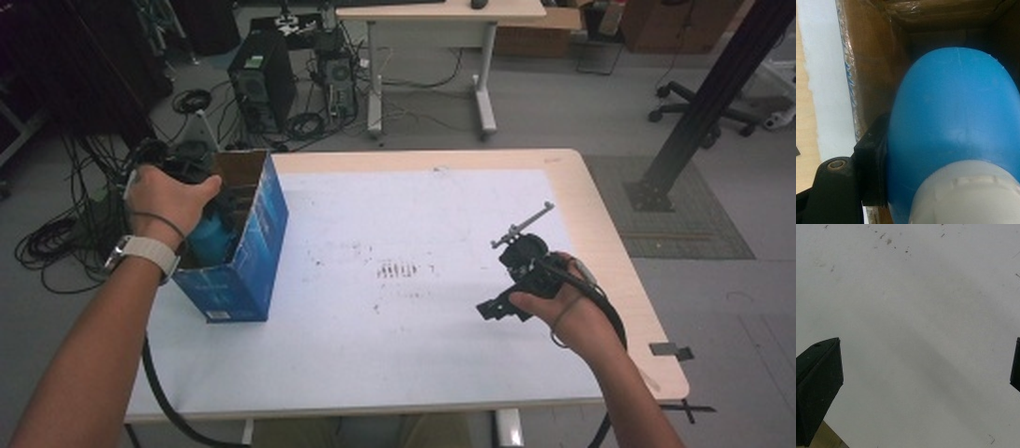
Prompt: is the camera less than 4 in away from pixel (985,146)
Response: yes

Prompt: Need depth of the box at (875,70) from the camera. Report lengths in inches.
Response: 4.8 in

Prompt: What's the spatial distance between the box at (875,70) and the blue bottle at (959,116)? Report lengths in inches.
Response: 2.7 in

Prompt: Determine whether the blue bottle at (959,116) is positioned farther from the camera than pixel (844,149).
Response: no

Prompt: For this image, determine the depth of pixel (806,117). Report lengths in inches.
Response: 12.2 in

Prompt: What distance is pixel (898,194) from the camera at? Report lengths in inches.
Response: 2.9 in

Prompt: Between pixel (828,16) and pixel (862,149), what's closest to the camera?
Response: pixel (862,149)

